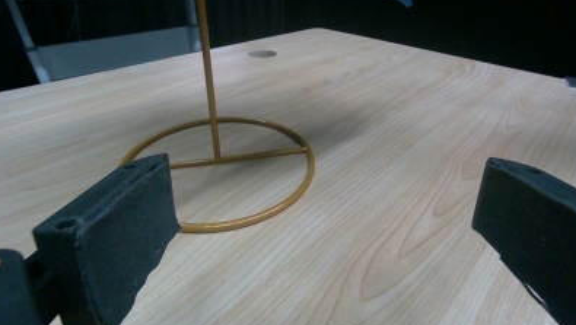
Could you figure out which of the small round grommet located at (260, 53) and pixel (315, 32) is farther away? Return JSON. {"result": "pixel (315, 32)"}
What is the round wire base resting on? On the table
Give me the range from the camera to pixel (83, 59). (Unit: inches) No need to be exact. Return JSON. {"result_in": 59}
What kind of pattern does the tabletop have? The tabletop has a light wood-grain pattern with wavy lines.
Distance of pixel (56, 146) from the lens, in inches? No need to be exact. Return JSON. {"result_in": 11}
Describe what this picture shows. A gripper's two dark jaws are seen over a light wooden table, where a yellow-brown wire stand with a ring-shaped base and an upright rod is standing.
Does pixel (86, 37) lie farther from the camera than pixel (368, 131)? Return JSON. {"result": true}
